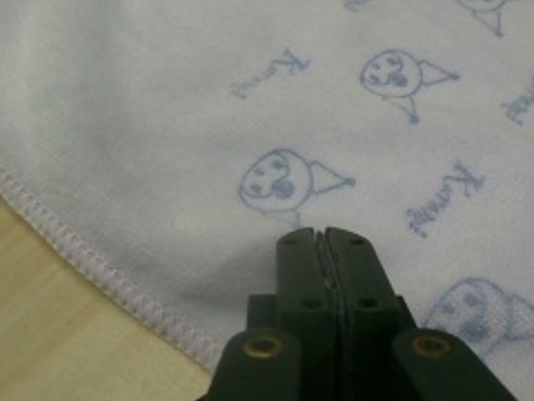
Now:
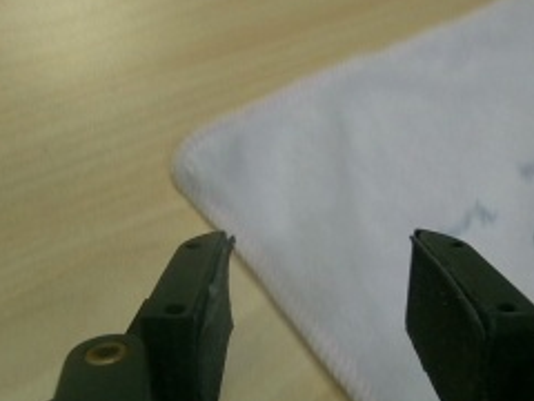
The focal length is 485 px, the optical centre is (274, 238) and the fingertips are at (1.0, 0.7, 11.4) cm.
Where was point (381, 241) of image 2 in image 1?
[150, 111]
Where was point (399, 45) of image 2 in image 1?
out of view
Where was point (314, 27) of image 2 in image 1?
out of view
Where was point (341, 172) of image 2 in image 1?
[105, 42]
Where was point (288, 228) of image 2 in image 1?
[30, 118]
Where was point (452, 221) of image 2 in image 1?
[250, 74]
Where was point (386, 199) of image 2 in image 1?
[163, 64]
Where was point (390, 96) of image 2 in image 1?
out of view
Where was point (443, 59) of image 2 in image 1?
out of view
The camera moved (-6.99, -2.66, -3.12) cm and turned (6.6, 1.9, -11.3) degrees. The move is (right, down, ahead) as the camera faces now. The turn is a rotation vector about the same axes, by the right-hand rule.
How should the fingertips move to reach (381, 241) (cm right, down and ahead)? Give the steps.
Same point in image 1: (150, 111)
Lens distortion: small
With the camera's turn undone = (150, 111) rotated by (-6.6, -1.9, 11.3) degrees = (158, 145)
Disparity in x = 158 - 381 = -223 px
Pixels from centre = 158 - 274 = -116 px
Depth = (focal length * move right - pixels from centre * move ahead) / disparity = (485 * (-6.99) - (-116) * (-3.12)) / (-223) = (-3390.15 - 361.92) / (-223) = -3752.07 / (-223) = 16.8 cm
Right of the camera = (x - centre x) * depth / focal length = (381 - 274) * 16.8 / 485 = 3.7 cm
Down from the camera = (y - centre y) * depth / focal length = (241 - 238) * 16.8 / 485 = 0.1 cm
Offset = (right, down, depth) - fingertips = (3.7, 0.1, 16.8) - (1.0, 0.7, 11.4) = (2.7, -0.6, 5.4) cm
Would the fingertips close on that exact spot? no
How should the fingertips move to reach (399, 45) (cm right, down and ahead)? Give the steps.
Same point in image 1: out of view, so can't triangulate
Estimated depth ~ 22.7 cm
Right of the camera = (x - centre x) * depth / focal length = (399 - 274) * 22.7 / 485 = 5.9 cm
Down from the camera = (y - centre y) * depth / focal length = (45 - 238) * 22.7 / 485 = -9.0 cm
Offset = (right, down, depth) - fingertips = (5.9, -9.0, 22.7) - (1.0, 0.7, 11.4) = (4.9, -9.7, 11.3) cm
Would the fingertips close on that exact spot? no
